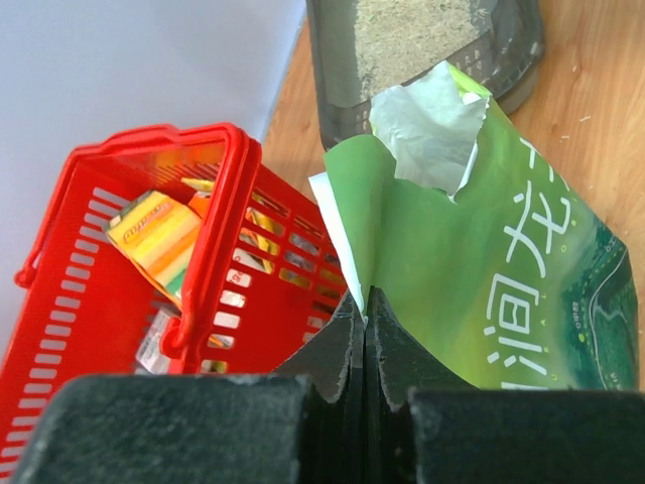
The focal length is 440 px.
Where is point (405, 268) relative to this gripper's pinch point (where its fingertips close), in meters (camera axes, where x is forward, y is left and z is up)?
(0.004, -0.015, 0.009)

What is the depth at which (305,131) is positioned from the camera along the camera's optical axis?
0.645m

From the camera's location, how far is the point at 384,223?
0.151 m

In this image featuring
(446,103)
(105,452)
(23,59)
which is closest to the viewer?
(105,452)

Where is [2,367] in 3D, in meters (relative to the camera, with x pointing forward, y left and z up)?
(0.478, 0.326, -0.129)

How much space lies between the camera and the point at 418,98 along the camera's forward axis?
20.6 centimetres

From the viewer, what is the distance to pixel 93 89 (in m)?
0.559

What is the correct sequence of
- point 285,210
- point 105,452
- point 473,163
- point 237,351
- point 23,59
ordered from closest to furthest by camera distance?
point 105,452, point 473,163, point 237,351, point 285,210, point 23,59

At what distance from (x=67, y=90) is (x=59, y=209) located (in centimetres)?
14.7

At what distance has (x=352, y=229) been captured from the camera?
0.135 metres

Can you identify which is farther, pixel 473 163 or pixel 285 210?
pixel 285 210

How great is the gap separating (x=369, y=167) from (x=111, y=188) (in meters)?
0.461

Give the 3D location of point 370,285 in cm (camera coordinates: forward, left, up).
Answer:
(14.1, -1.6, -1.4)

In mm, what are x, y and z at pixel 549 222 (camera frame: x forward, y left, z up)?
(204, -112, 10)

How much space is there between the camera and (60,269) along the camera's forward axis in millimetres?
505

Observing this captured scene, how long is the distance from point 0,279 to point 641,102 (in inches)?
26.60

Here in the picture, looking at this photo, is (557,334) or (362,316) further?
(557,334)

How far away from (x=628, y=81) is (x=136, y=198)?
0.527 meters

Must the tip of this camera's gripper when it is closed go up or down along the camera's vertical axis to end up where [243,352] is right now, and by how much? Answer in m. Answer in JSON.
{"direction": "down", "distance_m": 0.064}

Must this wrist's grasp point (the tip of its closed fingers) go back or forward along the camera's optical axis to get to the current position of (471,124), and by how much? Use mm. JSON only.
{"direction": "forward", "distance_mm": 45}

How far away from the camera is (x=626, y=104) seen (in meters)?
0.360

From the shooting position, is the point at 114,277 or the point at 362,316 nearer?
the point at 362,316

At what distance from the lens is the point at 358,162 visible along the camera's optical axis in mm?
149

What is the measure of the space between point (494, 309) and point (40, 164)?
54.0cm

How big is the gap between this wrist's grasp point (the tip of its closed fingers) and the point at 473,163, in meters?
0.078

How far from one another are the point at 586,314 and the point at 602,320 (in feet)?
0.057

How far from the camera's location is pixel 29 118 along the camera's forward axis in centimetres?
51.9
